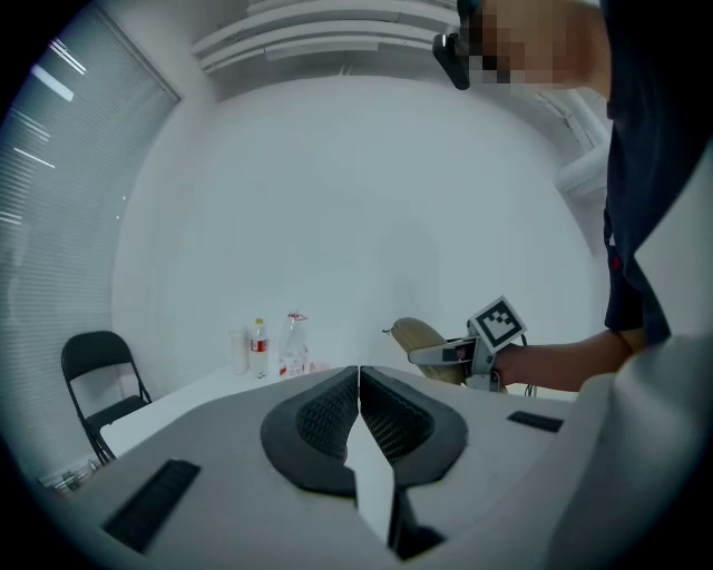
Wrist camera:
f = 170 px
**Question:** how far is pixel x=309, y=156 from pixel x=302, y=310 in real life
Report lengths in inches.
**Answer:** 28.8 in

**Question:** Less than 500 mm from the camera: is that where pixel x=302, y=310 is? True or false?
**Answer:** False

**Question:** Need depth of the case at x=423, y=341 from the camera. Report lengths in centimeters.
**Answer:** Around 29.0 cm.

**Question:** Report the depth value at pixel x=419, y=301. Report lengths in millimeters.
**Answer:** The depth is 645 mm.

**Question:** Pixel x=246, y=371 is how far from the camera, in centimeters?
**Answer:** Roughly 59.5 cm from the viewpoint.

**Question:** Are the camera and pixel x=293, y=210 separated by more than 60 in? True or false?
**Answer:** False

